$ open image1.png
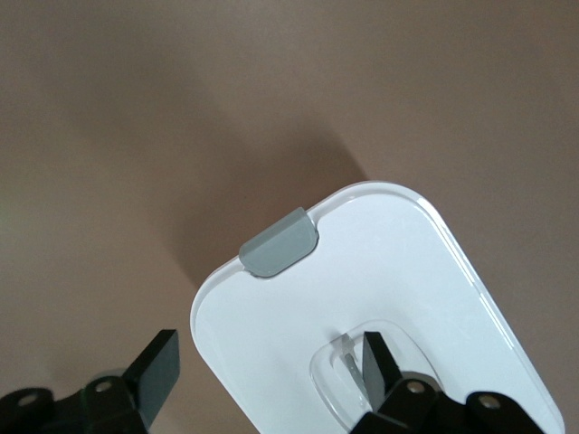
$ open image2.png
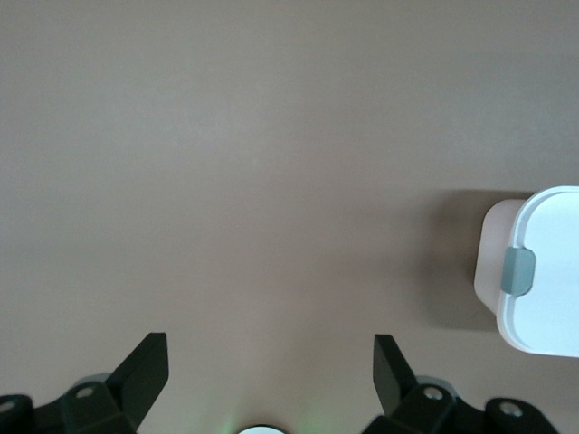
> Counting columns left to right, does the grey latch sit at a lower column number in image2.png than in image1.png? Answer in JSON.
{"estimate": "no"}
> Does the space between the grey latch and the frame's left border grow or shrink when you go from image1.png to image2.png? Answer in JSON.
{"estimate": "grow"}
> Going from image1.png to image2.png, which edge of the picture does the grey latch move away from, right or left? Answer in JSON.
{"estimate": "left"}
